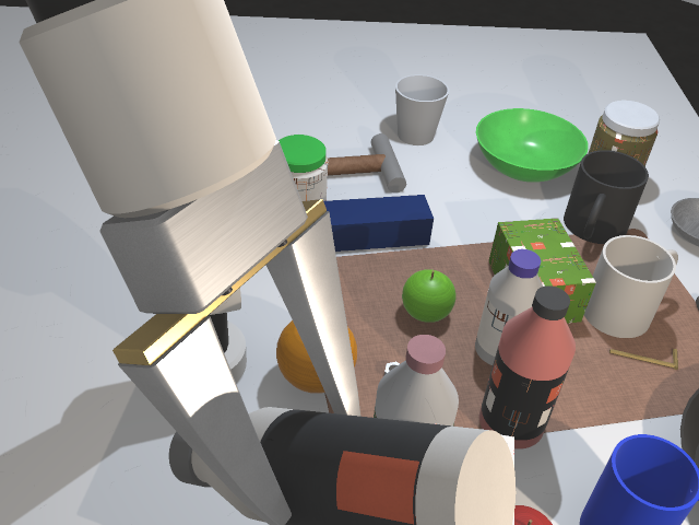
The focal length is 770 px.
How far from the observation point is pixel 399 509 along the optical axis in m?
0.265

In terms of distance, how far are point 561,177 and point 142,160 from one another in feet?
3.185

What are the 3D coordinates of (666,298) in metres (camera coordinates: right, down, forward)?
(0.385, 0.043, 0.946)

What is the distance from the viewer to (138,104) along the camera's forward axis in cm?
22.3

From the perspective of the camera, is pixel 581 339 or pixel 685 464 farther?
pixel 581 339

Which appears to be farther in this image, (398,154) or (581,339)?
(398,154)

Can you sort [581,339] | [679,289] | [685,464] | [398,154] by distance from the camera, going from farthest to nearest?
[398,154], [679,289], [581,339], [685,464]

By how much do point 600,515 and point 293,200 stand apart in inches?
20.11

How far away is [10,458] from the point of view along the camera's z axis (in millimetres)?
727

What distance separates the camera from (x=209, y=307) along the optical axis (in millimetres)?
259

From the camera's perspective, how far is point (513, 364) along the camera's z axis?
70.1cm

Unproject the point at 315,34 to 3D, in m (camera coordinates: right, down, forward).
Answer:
(-0.064, -0.421, 1.419)

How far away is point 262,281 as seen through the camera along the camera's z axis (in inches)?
36.50

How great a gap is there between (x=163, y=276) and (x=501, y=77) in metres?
1.183

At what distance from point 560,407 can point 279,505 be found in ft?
1.908

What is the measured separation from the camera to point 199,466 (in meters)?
0.338

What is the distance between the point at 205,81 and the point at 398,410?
433 millimetres

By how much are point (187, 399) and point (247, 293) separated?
0.664 meters

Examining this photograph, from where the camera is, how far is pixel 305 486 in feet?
0.950

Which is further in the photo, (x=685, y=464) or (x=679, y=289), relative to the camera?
(x=679, y=289)

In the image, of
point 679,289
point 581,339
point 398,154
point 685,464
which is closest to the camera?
point 685,464

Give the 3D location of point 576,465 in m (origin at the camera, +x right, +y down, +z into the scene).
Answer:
(0.222, 0.199, 0.762)

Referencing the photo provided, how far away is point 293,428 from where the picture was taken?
1.007 feet
